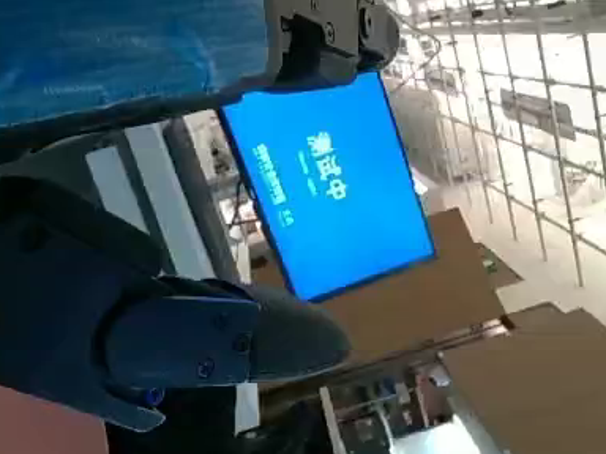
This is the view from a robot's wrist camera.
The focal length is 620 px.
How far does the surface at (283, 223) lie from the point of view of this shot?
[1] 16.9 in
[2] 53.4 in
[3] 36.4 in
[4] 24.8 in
[2]
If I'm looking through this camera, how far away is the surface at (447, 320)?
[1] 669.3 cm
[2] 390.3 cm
[2]
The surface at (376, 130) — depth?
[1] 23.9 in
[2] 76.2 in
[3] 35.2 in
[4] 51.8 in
[4]
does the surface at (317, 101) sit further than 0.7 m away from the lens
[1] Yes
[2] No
[1]
